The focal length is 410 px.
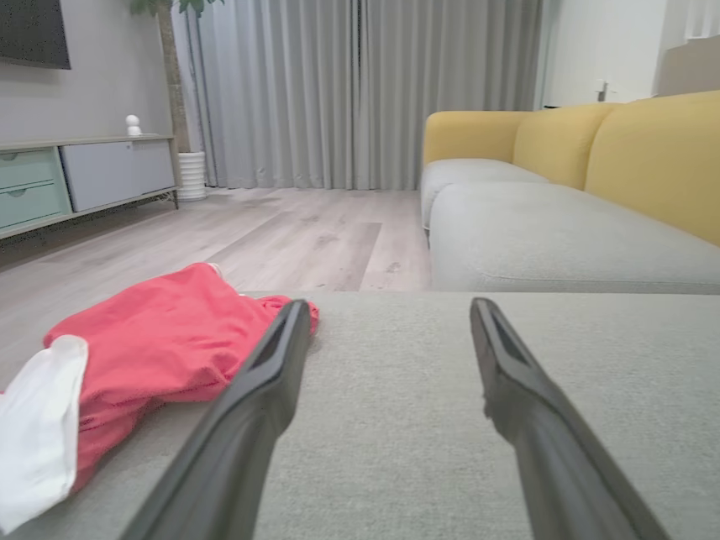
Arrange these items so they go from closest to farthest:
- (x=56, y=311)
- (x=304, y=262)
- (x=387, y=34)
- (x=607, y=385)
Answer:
(x=607, y=385), (x=56, y=311), (x=304, y=262), (x=387, y=34)

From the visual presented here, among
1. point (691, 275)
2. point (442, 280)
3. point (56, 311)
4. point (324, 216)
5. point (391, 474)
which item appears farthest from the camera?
point (324, 216)

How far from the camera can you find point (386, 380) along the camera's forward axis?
0.319m

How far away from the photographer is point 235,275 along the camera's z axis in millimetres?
1686

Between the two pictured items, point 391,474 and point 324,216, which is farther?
point 324,216

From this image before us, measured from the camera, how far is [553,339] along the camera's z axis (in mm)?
366

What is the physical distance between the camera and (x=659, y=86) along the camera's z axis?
161.6 centimetres

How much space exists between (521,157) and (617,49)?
750mm

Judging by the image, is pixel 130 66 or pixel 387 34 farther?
pixel 387 34

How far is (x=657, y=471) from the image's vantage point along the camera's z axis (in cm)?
22.4

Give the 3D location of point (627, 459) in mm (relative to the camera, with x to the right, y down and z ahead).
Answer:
(162, 116, 233)

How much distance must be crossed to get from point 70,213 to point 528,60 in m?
3.470

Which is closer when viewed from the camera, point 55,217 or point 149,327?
point 149,327

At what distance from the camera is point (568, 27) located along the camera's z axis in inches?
104.02

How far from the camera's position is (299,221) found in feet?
8.580

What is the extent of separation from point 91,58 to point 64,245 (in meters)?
1.280

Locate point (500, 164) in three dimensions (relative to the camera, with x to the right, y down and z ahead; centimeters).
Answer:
(80.7, -61.0, 232.5)

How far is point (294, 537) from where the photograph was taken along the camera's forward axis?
0.683 feet

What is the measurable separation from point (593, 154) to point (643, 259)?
1.051 m

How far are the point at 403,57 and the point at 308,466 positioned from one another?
149.90 inches

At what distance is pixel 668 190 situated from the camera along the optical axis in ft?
3.453

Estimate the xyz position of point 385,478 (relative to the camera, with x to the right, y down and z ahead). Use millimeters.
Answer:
(15, 122, 236)

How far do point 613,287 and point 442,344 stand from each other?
45.4 centimetres
